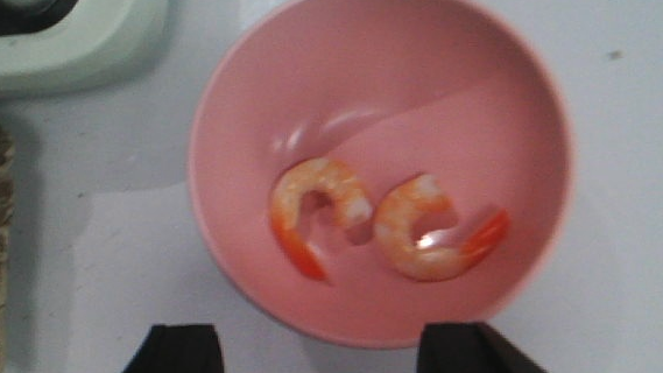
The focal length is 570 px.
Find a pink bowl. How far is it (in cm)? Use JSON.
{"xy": [392, 77], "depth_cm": 24.1}
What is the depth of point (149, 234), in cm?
27.4
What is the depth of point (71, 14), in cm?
24.0
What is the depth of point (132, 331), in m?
0.27
